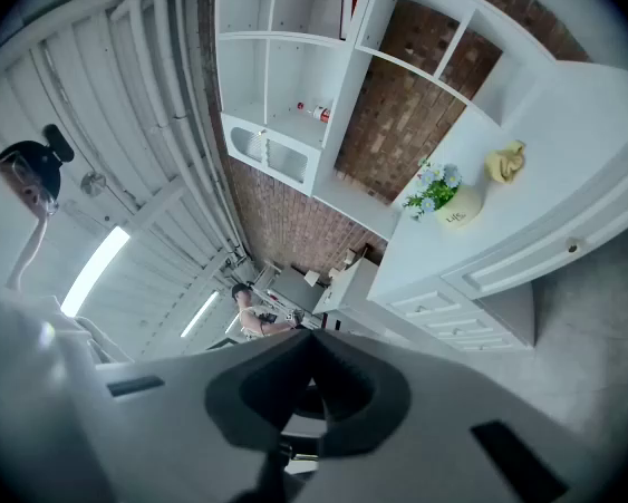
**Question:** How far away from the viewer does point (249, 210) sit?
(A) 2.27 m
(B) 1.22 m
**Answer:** A

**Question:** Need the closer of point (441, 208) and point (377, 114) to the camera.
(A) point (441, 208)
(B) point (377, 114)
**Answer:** A

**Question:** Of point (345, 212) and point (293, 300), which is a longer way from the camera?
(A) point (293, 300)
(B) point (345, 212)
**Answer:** A

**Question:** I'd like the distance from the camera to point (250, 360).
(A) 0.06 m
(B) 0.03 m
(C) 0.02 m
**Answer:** A

